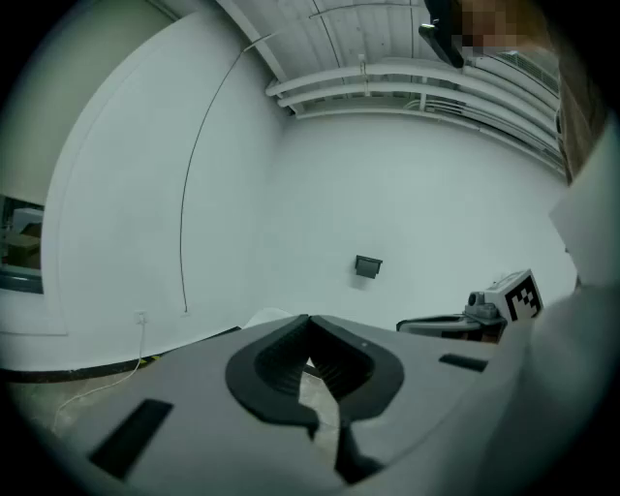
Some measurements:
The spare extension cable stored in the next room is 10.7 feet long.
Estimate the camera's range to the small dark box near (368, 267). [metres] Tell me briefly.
0.94 m or so.

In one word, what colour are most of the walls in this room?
White

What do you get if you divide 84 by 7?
Dividing 84 by 7 gives 12.

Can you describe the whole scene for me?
A fisheye camera looks out over a grey gripper with dark jaws in a mostly bare, white-walled room. Pipes run under the ceiling, a small dark object stands out against the far wall, and a device with a black-and-white square marker is on the right. Part of a person's hand, blurred out, appears at the top right.

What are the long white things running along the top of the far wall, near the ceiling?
White pipes

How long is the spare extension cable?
10.7 feet

